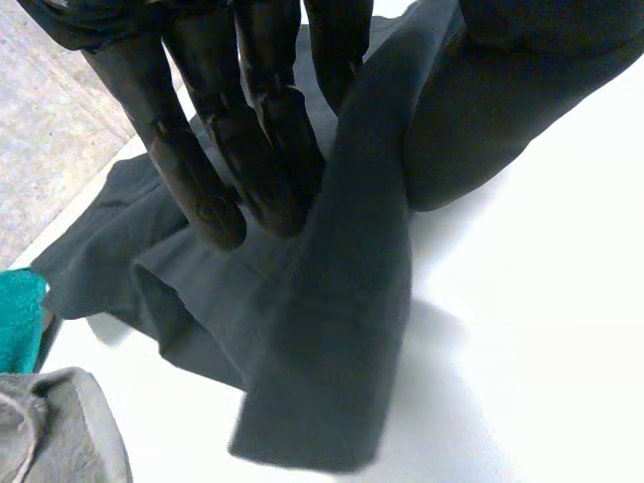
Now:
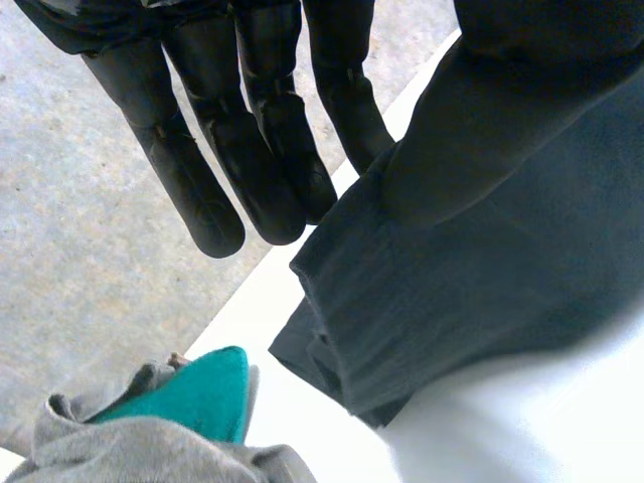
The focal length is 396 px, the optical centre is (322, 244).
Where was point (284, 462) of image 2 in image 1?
[76, 387]
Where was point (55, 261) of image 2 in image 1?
out of view
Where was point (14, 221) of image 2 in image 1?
out of view
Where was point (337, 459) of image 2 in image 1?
[134, 377]
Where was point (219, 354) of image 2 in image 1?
[6, 275]
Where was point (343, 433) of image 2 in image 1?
[145, 349]
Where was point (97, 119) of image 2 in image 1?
out of view
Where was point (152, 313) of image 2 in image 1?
out of view
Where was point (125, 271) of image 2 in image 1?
out of view
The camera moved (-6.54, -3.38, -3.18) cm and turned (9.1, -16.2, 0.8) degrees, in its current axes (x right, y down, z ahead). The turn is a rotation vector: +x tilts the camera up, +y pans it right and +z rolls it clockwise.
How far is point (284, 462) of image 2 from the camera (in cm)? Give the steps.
Same point in image 1: (76, 387)
Lens distortion: small
With the camera's turn undone = (76, 387) rotated by (-9.1, 16.2, -0.8) degrees = (202, 443)
Shift in x = 202 - 284 = -82 px
Pixels from centre = 202 - 322 = -120 px
Depth = (focal length * move right - pixels from centre * move ahead) / shift = (396 * (-6.54) - (-120) * (-3.18)) / (-82) = (-2589.84 - 381.6) / (-82) = -2971.44 / (-82) = 36.2 cm
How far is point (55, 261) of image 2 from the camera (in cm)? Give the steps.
Same point in image 1: out of view, so can't triangulate
Depth ≈ 62.5 cm
